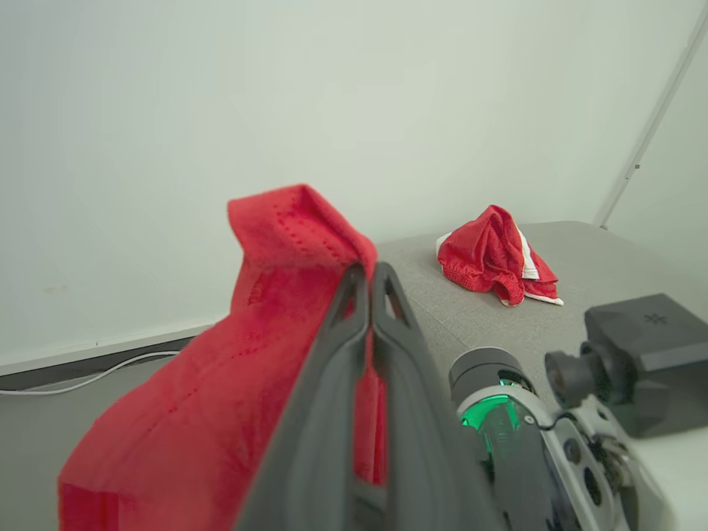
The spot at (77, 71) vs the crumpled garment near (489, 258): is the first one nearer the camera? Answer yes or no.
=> yes
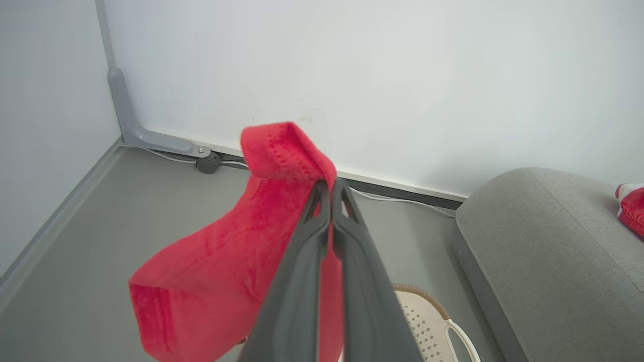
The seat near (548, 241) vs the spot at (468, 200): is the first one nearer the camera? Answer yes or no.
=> yes
